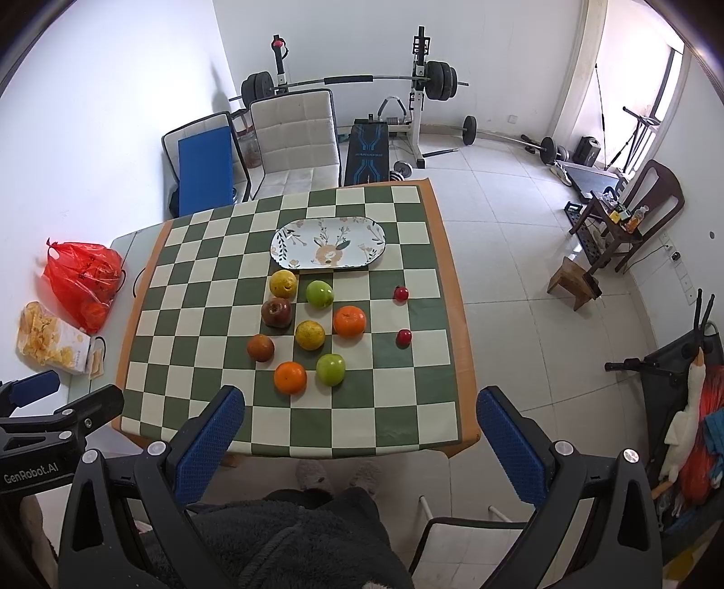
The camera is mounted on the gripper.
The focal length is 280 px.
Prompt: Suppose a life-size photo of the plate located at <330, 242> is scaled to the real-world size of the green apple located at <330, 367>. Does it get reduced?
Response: Yes.

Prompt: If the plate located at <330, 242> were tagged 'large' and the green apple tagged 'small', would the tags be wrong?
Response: No.

